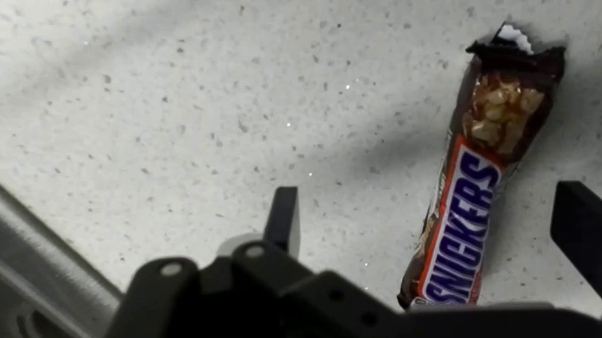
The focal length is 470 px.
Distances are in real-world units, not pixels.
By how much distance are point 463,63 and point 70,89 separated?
147 millimetres

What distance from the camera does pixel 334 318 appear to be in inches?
3.34

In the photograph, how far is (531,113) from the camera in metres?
0.155

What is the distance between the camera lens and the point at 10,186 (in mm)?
213

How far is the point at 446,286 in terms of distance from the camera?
0.631 ft

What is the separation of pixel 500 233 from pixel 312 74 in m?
0.114

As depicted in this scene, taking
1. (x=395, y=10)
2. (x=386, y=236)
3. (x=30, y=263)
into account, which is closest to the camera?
(x=395, y=10)

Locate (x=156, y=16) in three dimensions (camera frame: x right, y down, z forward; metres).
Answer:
(-0.050, -0.053, 0.167)

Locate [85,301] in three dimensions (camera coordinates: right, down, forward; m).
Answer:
(-0.107, 0.066, 0.248)

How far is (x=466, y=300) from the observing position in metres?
0.195

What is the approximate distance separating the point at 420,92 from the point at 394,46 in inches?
0.83

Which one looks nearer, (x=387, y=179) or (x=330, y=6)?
(x=330, y=6)

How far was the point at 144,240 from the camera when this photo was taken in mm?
226

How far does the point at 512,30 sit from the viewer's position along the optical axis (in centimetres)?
15.6

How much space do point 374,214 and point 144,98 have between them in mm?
106

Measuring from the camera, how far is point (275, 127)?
18.8 cm

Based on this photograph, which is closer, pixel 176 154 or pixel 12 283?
pixel 176 154

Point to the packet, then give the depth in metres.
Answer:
[479, 174], 0.166 metres
